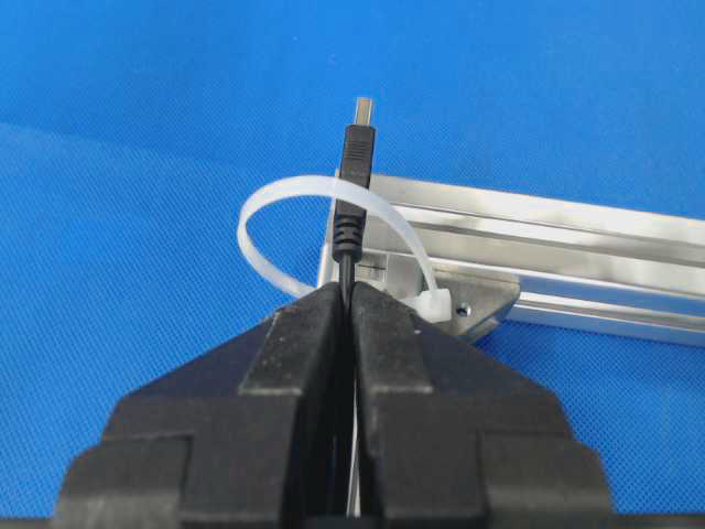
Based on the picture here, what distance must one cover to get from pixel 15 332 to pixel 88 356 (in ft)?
0.077

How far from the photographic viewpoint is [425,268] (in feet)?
0.527

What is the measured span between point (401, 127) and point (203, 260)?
0.280ft

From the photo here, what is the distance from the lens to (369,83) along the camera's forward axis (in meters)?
0.264

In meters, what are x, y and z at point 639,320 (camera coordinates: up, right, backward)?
(-0.013, 0.084, -0.207)

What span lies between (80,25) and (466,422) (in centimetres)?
25.3

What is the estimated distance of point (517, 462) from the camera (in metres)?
0.071

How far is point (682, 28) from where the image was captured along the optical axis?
285 millimetres

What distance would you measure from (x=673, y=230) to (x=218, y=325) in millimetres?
134

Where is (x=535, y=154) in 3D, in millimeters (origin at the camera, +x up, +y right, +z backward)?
(42, 65, -250)

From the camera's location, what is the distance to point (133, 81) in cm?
26.0

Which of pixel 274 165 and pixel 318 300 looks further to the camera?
pixel 274 165

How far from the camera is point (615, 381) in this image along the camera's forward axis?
20.9cm

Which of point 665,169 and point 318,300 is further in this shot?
point 665,169

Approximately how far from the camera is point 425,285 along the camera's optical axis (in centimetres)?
19.1

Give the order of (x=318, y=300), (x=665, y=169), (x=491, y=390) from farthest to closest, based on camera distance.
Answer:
(x=665, y=169)
(x=318, y=300)
(x=491, y=390)

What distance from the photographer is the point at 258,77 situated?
0.263 meters
